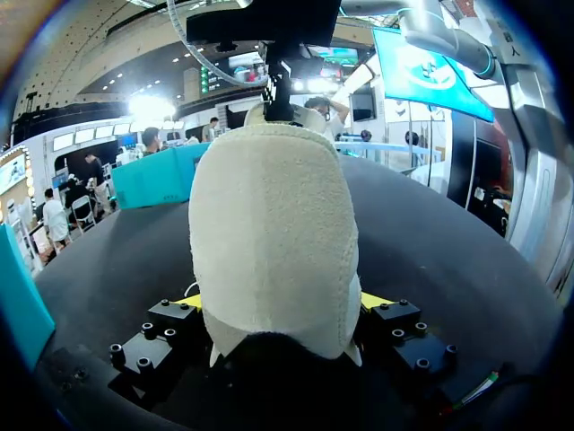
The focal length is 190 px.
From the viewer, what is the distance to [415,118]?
2.669 meters

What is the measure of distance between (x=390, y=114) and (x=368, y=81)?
4.903 ft

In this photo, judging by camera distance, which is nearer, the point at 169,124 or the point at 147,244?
the point at 147,244

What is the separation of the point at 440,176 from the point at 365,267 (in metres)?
1.935

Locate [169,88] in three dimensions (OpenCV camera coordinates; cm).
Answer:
(-397.9, -453.7, 445.2)

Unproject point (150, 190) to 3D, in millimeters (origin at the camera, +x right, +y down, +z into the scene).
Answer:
(-366, -79, 416)

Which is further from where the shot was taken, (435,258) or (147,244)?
(147,244)

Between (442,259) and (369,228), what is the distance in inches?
4.38

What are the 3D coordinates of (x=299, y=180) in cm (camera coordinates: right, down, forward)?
(0.4, -1.2, 5.7)

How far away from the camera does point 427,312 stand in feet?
0.353

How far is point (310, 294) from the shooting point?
0.055 metres

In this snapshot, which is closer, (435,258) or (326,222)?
(326,222)

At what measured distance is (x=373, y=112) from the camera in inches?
166.69

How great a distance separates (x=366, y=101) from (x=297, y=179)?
5.852 m

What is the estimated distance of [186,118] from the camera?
5306 mm

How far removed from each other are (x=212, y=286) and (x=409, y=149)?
216.9 cm

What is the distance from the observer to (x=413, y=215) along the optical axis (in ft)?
0.873

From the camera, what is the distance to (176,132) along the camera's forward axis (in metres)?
5.153

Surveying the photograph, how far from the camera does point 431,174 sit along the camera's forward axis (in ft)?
4.727

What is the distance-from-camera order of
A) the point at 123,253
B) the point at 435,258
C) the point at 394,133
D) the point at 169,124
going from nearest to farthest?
the point at 435,258 → the point at 123,253 → the point at 394,133 → the point at 169,124

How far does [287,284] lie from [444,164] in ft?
7.174

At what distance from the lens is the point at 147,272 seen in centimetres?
18.0

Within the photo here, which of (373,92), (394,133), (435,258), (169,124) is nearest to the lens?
(435,258)
